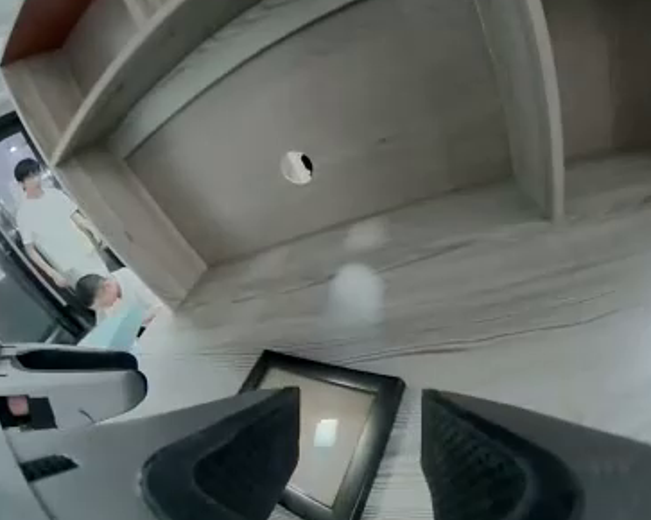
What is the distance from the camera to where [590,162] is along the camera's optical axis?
24.9 centimetres

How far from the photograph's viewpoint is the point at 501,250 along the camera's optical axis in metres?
0.234

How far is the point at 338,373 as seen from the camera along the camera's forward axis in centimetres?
21.2

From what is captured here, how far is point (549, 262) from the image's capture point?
19.2 cm

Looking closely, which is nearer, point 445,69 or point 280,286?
point 445,69

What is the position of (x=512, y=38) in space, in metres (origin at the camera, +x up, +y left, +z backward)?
(0.204, -0.163, -0.166)

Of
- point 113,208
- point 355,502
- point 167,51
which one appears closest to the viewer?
point 355,502

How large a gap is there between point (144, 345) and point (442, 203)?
564 mm

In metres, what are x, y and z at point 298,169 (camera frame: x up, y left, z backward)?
(0.137, 0.042, -0.398)

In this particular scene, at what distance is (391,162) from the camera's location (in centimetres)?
35.6

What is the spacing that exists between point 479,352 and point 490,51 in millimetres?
324

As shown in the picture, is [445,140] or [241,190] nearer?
[445,140]

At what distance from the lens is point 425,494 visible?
124 mm

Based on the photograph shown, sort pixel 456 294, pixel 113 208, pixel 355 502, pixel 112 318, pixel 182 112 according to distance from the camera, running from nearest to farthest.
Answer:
pixel 355 502 → pixel 456 294 → pixel 182 112 → pixel 113 208 → pixel 112 318

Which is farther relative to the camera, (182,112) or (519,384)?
(182,112)

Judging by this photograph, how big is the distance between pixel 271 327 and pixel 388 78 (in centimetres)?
33.6

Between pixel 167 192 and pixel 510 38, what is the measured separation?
0.563m

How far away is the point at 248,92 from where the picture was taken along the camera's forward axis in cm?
33.5

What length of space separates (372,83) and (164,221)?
1.502 ft

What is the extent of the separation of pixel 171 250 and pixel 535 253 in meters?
0.590

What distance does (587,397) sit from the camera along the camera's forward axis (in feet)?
0.360

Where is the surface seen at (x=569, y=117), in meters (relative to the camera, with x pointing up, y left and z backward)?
(0.189, -0.312, -0.241)

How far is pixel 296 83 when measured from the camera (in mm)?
316
